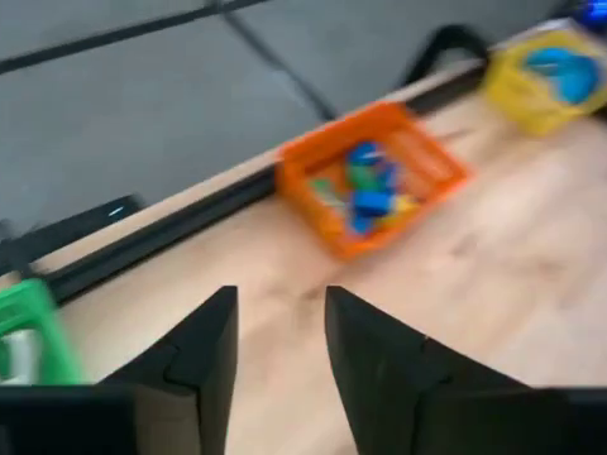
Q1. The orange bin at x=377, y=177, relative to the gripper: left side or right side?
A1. Right.

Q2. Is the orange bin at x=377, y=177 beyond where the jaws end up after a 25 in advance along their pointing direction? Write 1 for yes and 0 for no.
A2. 0

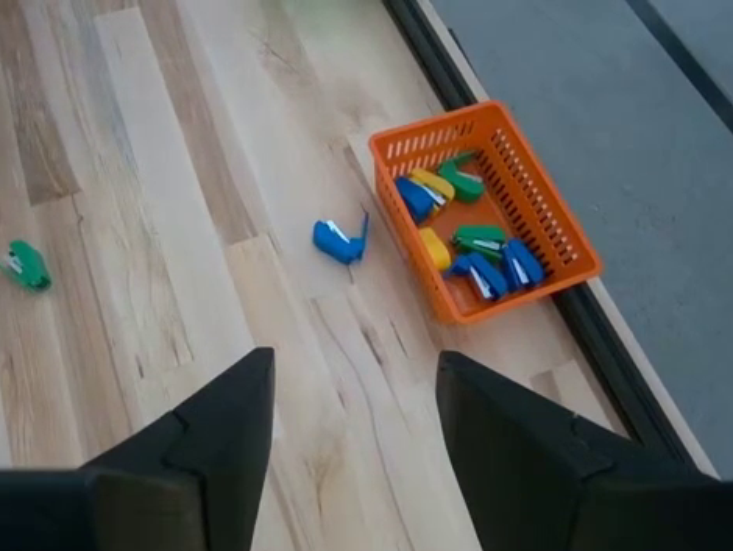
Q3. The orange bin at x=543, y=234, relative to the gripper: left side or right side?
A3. Right.

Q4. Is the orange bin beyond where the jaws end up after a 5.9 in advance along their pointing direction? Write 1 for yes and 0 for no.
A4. 1

